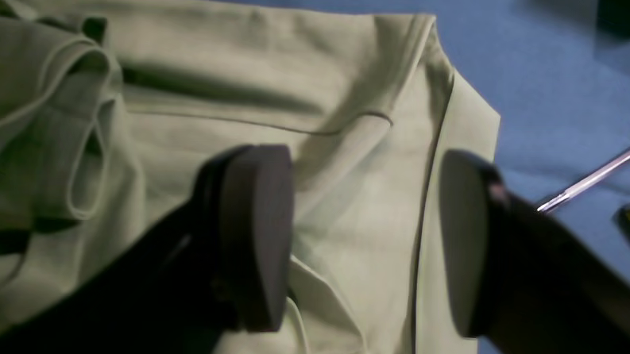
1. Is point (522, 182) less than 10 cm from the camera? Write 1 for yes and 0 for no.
0
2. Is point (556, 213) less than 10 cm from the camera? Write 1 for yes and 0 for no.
0
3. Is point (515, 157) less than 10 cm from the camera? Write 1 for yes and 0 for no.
0
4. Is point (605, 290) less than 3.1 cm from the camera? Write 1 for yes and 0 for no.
0
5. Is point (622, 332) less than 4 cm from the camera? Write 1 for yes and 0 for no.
0
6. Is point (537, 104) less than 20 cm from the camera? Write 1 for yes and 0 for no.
0
